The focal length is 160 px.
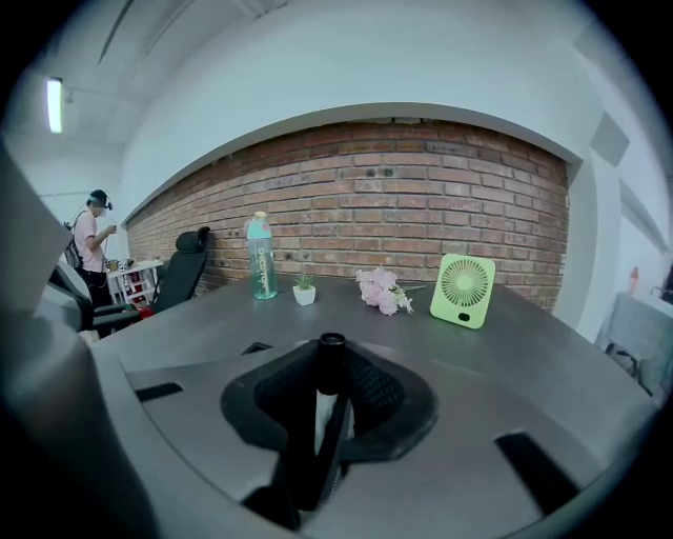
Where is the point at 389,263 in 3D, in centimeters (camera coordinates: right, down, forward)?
(22.4, -1.1, 64.2)

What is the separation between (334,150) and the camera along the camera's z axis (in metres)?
0.59

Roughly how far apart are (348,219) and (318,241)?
0.548ft

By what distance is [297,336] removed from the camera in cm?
31.4

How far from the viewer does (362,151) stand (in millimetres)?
570

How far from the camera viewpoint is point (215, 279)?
947 mm

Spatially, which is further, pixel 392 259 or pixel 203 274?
pixel 203 274

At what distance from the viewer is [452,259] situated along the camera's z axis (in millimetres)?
345

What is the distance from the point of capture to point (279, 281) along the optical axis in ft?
2.17

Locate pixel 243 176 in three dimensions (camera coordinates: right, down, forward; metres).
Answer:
(-0.505, -0.492, 0.730)

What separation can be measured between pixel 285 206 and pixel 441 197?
0.68m

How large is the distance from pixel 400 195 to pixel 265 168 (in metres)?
0.66

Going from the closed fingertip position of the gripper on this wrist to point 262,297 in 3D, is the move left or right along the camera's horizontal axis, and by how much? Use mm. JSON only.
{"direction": "left", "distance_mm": 232}

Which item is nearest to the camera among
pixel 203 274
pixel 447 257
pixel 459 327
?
pixel 459 327

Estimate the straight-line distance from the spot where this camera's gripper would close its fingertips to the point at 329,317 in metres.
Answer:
0.29

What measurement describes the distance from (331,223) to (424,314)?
0.49 m

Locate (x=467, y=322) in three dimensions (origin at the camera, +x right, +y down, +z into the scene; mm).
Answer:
(307, 131, 296)

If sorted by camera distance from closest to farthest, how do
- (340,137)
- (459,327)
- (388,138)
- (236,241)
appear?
(459,327) < (388,138) < (340,137) < (236,241)

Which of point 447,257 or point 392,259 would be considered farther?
point 392,259

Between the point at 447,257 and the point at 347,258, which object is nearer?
the point at 447,257

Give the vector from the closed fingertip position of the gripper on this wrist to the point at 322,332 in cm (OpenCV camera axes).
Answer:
(-2.2, 9.0, 22.3)

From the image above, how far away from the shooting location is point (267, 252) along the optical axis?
18.28 inches

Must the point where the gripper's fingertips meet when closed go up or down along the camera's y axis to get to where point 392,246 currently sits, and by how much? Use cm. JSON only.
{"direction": "up", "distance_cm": 13.3}

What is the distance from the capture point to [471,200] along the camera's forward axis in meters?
0.50

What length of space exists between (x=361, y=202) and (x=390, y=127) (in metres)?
0.35

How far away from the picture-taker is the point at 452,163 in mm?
489

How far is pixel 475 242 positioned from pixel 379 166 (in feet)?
1.67
